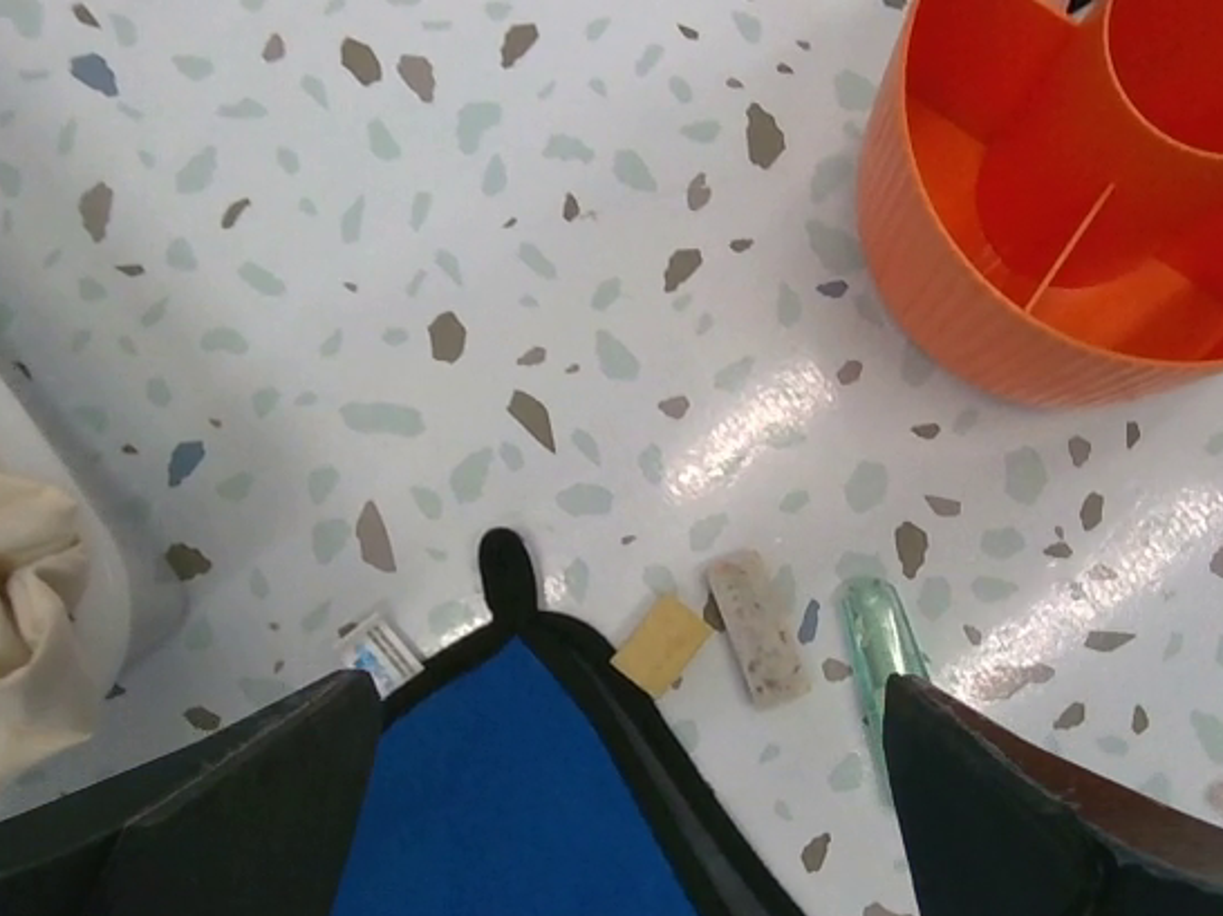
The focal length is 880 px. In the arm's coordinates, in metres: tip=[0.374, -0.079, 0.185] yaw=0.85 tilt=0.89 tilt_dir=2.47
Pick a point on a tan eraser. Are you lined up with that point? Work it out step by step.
Tan eraser: at (657, 650)
Going straight down, the gripper lands at: (672, 637)
Offset right in the image ≈ -0.005 m
Offset up in the image ≈ -0.005 m
Image right, in the arm's axes = (cos(yaw), sin(yaw)) = (cos(0.85), sin(0.85)) = (0.660, 0.751)
Image up, in the arm's axes = (-sin(yaw), cos(yaw)) = (-0.751, 0.660)
Move = offset right × image right + offset up × image up = -0.005 × (0.660, 0.751) + (-0.005) × (-0.751, 0.660) = (0.000, -0.007) m
Goal = tip + move = (0.374, -0.079) + (0.000, -0.007) = (0.374, -0.086) m
Distance to move = √(0.000² + (-0.007)²) = 0.007 m
Lined up (within 0.02 m)? 0.007 < 0.02, so yes
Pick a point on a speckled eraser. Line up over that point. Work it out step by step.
Speckled eraser: at (762, 643)
Going straight down, the gripper lands at: (672, 637)
Offset right in the image ≈ 0.032 m
Offset up in the image ≈ -0.001 m
Image right, in the arm's axes = (cos(yaw), sin(yaw)) = (cos(0.85), sin(0.85)) = (0.660, 0.751)
Image up, in the arm's axes = (-sin(yaw), cos(yaw)) = (-0.751, 0.660)
Move = offset right × image right + offset up × image up = 0.032 × (0.660, 0.751) + (-0.001) × (-0.751, 0.660) = (0.022, 0.023) m
Goal = tip + move = (0.374, -0.079) + (0.022, 0.023) = (0.396, -0.056) m
Distance to move = √(0.022² + 0.023²) = 0.032 m
Lined up before the move (within 0.02 m)? 0.032 ≥ 0.02, so no
